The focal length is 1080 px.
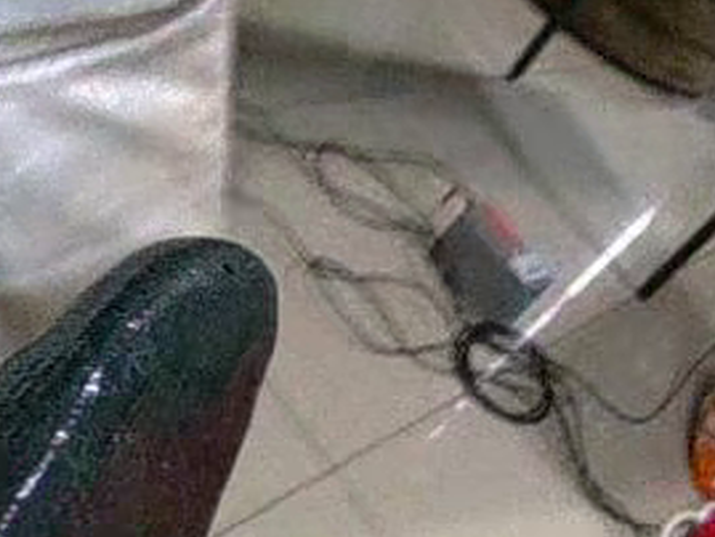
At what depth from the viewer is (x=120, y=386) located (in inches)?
2.98

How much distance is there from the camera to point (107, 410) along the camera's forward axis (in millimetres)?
73

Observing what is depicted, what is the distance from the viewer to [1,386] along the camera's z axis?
76 millimetres

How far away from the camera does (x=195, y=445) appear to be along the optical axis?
0.286ft

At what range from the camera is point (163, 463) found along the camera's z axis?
8.1 centimetres
